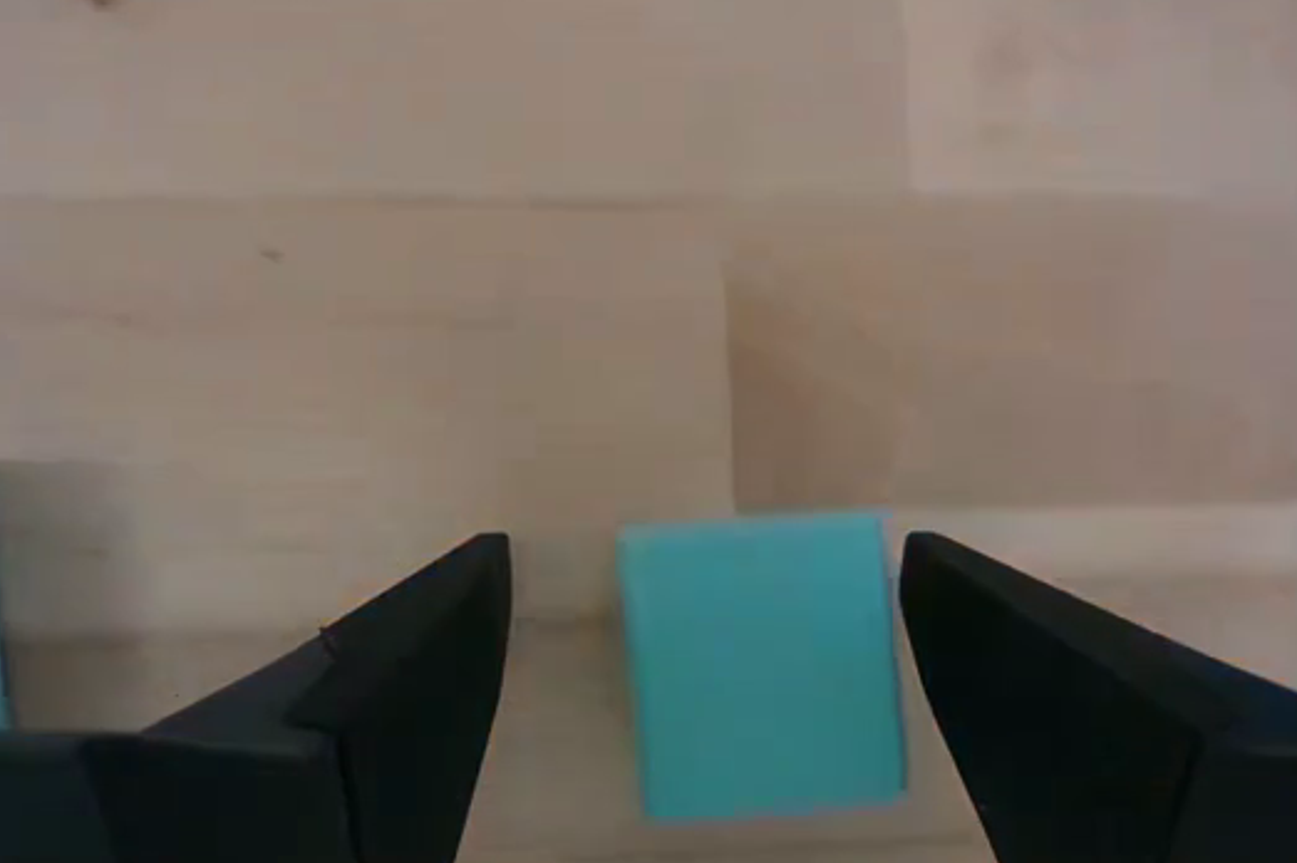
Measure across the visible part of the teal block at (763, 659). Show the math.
Actual size ≈ 3.7 cm
Endpoints: (751, 516), (778, 817)
Size in pixels = sqrt((778 - 751)^2 + (817 - 516)^2) = 302 px
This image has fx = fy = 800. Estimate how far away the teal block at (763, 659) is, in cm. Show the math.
Distance = focal length * actual size / size in pixels = 800 * 3.7 / 302 = 9.8 cm
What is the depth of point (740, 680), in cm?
10.1
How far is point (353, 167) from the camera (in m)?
0.13
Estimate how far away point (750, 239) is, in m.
0.14
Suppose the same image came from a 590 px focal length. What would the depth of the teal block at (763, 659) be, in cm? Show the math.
Distance = focal length * actual size / size in pixels = 590 * 3.7 / 302 = 7.2 cm
